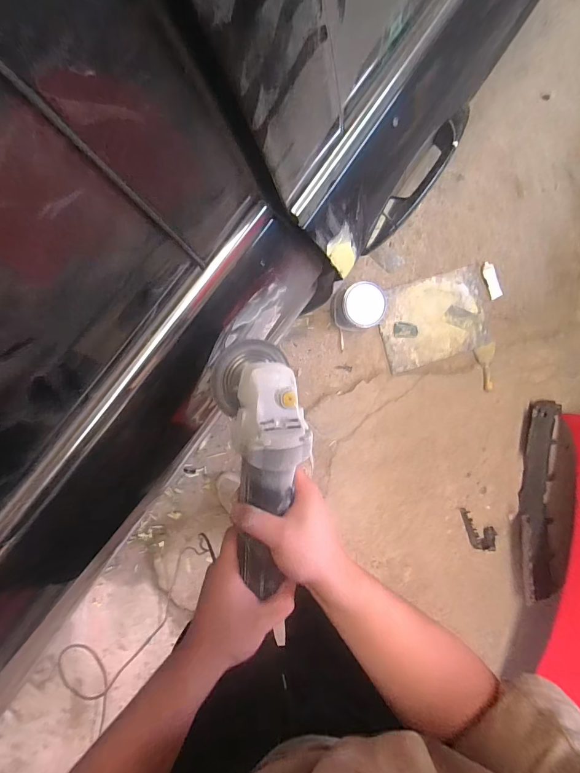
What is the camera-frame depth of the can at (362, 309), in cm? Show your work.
Opposite edges: (331, 306), (386, 306)
Physical size across the line of sight ≈ 19.9 cm
Apparent size = 386 - 331 = 55 px
Focal length ≈ 350 px
Depth = focal length × physical size / apparent size = 350 × 19.9 / 55 = 126.6 cm
